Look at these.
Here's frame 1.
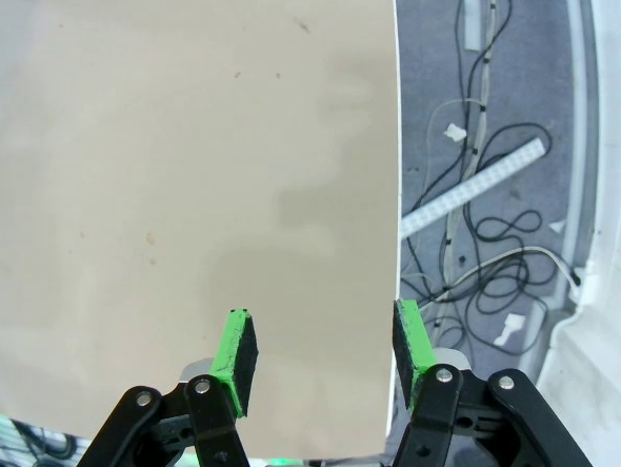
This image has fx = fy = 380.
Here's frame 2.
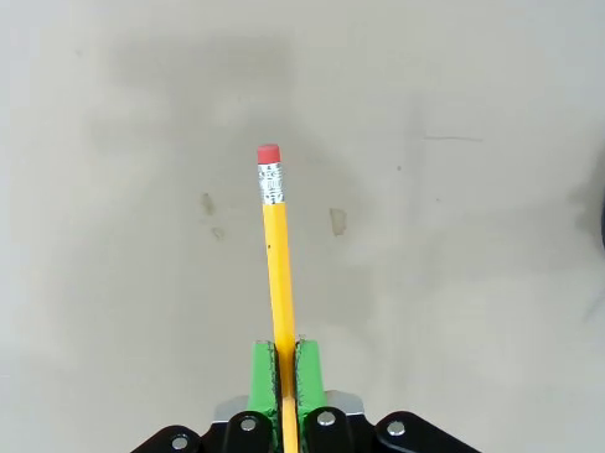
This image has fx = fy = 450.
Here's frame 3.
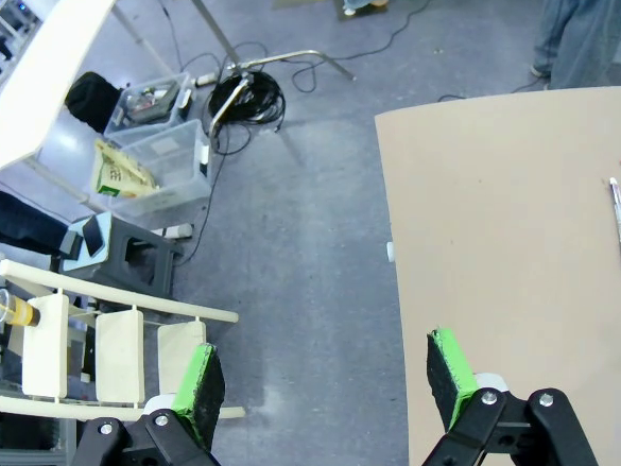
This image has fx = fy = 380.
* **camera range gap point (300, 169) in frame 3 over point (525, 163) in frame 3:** 1.168 metres
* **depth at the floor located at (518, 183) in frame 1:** 1.048 metres
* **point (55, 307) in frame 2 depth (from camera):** 0.206 metres
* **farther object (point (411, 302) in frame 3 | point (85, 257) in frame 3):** point (85, 257) in frame 3
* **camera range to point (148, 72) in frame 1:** 0.314 metres
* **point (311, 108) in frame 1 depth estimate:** 0.299 metres
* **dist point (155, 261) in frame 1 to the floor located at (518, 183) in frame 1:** 1.064 metres
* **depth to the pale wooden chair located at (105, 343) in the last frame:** 1.158 metres
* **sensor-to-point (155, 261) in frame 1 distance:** 0.349 metres
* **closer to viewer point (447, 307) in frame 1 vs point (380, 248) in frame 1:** point (380, 248) in frame 1
